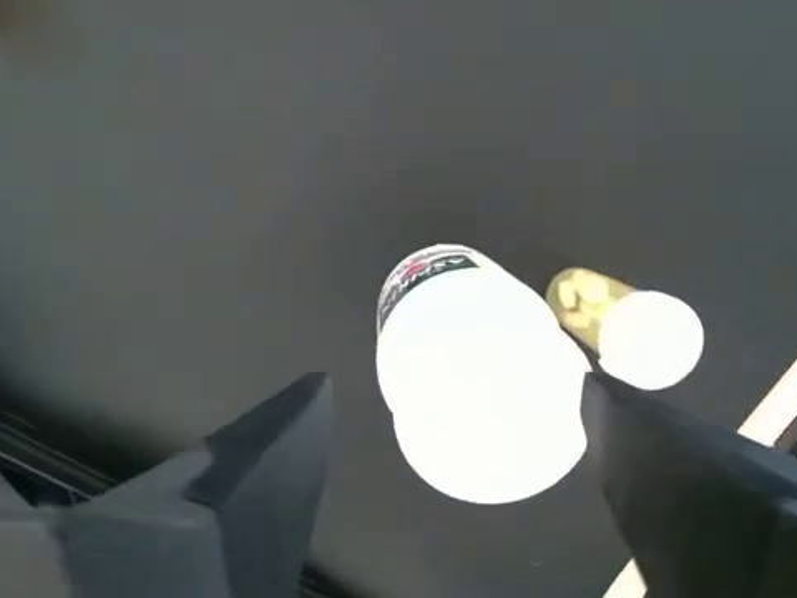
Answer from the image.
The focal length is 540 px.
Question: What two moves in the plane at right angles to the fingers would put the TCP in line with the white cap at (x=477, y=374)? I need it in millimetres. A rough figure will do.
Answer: Right 6 mm, up 3 mm.

